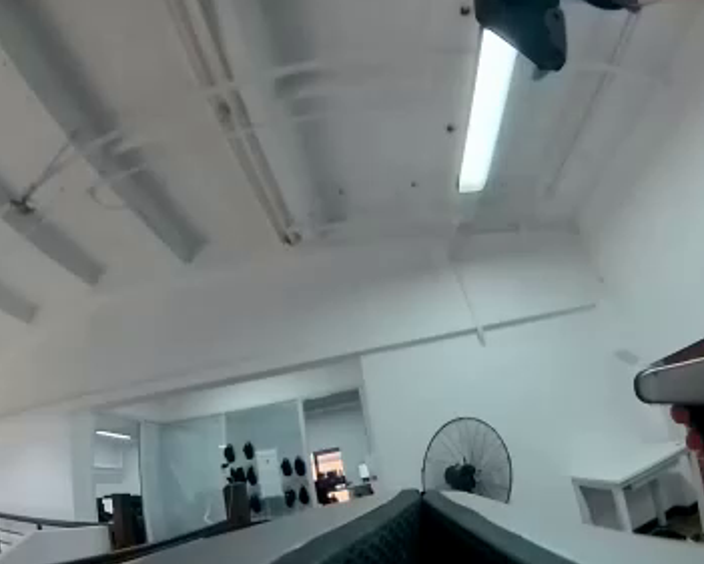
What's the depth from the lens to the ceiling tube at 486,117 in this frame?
5.2 feet
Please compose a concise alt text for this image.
A tilted, upward view of a white room with a beamed ceiling, glass partitions and a round fan.
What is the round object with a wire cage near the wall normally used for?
Circulating air to cool people
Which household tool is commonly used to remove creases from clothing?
A clothes iron
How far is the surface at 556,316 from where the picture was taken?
7.7 feet
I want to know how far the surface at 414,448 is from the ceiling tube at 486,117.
7.5 feet
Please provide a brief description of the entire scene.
The photo shows a white indoor room, viewed at a tilted, upward angle that takes in much of the ceiling with its beams and pipes. Glass partitions and an opening in the far wall reveal further rooms beyond. Parts of dark objects intrude at the top and bottom edges of the view.
